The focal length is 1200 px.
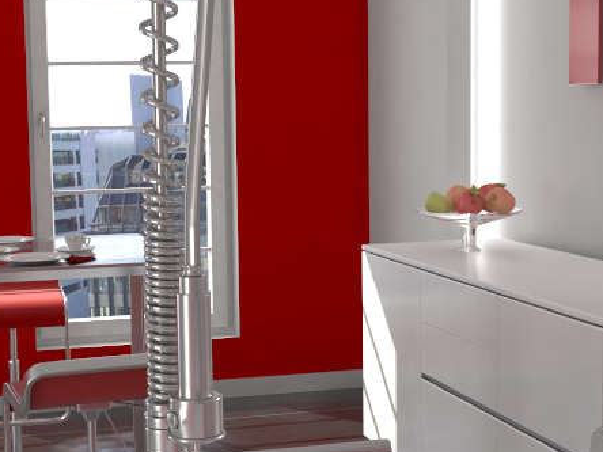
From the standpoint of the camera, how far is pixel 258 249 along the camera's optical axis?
5968mm

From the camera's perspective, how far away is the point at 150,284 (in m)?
1.01

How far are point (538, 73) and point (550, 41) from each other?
0.15m

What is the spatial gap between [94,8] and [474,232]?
228cm

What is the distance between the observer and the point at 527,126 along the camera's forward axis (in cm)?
493

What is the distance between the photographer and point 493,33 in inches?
204

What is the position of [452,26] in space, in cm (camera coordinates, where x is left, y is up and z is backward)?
(-64, 85, -515)

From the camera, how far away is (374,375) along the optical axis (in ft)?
15.7

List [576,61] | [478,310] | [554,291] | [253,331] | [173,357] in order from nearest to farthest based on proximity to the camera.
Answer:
[173,357]
[554,291]
[478,310]
[576,61]
[253,331]

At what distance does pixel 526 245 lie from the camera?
4.78m

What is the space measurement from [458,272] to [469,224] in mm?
525

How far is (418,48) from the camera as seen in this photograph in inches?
214

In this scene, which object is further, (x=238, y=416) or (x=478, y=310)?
(x=238, y=416)

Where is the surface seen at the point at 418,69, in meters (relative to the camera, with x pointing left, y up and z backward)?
(-0.53, 0.70, -5.44)

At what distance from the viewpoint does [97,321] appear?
5.87 metres

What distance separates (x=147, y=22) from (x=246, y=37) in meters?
4.91

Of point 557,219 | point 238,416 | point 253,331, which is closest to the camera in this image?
point 557,219

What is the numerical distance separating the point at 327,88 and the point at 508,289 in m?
2.55

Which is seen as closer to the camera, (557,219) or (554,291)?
(554,291)

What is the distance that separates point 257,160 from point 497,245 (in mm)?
1556

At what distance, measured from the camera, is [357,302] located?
20.2ft

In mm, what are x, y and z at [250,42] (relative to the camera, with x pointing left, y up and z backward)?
(249, 892, -5861)

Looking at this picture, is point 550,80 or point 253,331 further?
point 253,331
